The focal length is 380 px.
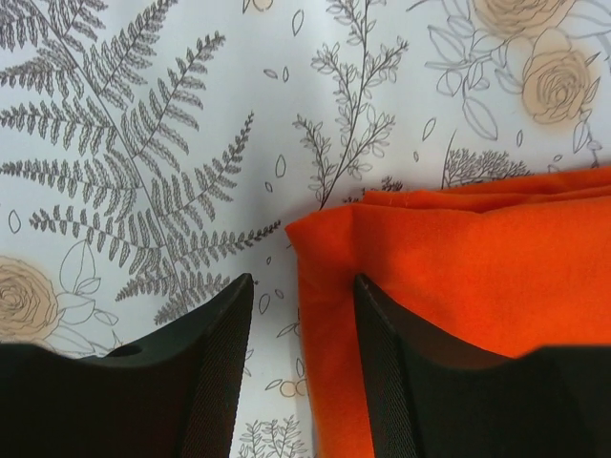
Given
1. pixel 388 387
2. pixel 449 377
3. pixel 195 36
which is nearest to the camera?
pixel 449 377

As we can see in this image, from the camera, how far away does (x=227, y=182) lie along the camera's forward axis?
0.486ft

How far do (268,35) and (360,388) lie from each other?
0.456 ft

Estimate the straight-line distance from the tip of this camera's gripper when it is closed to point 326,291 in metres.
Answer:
0.011

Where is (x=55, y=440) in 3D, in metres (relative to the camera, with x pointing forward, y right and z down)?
(0.040, -0.027, 0.022)

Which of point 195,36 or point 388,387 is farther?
point 195,36

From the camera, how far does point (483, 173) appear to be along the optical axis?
151 mm

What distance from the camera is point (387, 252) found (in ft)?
0.448

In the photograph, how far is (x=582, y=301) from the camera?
14.4 centimetres

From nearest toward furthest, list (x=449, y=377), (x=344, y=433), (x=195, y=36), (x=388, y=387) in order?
1. (x=449, y=377)
2. (x=388, y=387)
3. (x=195, y=36)
4. (x=344, y=433)

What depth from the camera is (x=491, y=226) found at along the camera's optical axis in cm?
13.0

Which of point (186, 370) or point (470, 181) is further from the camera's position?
point (470, 181)

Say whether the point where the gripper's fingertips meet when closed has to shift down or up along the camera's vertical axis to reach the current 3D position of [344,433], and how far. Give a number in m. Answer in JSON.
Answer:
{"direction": "down", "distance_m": 0.063}

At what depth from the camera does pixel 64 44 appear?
131 mm

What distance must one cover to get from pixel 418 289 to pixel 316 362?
0.169 feet

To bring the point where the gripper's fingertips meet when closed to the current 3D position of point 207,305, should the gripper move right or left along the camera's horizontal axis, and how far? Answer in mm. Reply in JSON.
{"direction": "left", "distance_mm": 27}

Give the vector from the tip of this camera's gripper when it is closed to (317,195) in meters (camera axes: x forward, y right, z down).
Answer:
(0.002, 0.006, -0.034)

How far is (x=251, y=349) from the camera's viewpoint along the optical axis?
17.1cm

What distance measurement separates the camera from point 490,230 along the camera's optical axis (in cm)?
13.1

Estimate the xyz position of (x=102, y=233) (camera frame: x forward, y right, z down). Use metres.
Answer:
(0.152, -0.083, 0.000)

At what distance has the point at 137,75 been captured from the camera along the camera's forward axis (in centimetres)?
13.5

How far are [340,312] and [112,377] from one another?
11.3 centimetres

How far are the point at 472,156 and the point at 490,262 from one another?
4.3 cm

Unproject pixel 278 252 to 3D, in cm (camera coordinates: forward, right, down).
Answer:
(15.7, -1.2, 0.8)

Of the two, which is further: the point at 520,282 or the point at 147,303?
the point at 147,303

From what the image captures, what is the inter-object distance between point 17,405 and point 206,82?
125 millimetres
